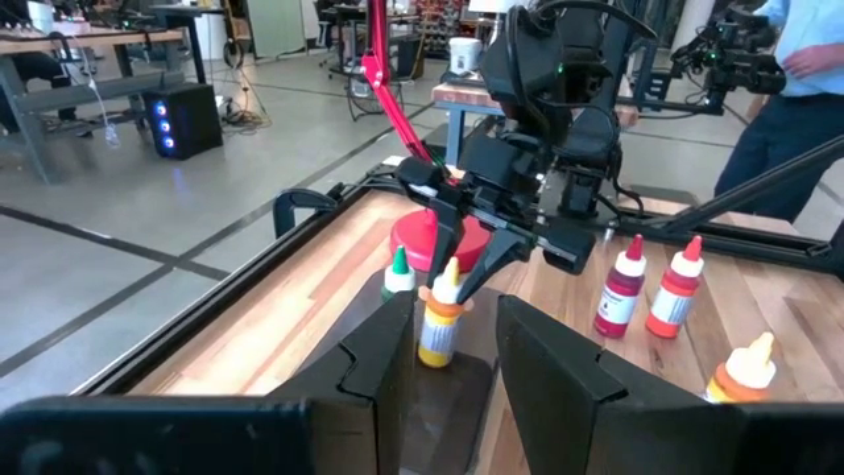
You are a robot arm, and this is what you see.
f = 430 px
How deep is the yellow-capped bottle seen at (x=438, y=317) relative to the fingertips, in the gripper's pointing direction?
248 millimetres

